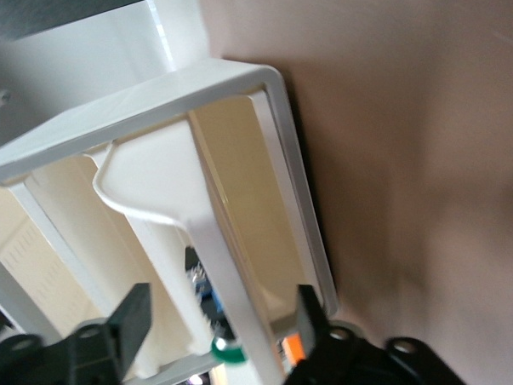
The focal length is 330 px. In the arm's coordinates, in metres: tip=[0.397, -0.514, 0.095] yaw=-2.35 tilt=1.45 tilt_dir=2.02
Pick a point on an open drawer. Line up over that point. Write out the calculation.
Open drawer: pixel (224, 232)
Going straight down, the gripper lands at: (400, 239)
Gap right in the picture ≈ -0.035 m
Gap up in the picture ≈ 0.011 m
Picture right, in the arm's axes = (cos(yaw), sin(yaw)) = (cos(-2.35), sin(-2.35)) = (-0.703, -0.711)
Picture up, in the arm's axes = (-sin(yaw), cos(yaw)) = (0.711, -0.703)
Move = gap right × picture right + gap up × picture up = -0.035 × (-0.703, -0.711) + 0.011 × (0.711, -0.703) = (0.032, 0.017) m
Goal = tip + move = (0.397, -0.514) + (0.032, 0.017) = (0.429, -0.497) m
Distance to move = √(0.032² + 0.017²) = 0.036 m
Lined up before the move (within 0.02 m)? 0.036 ≥ 0.02, so no
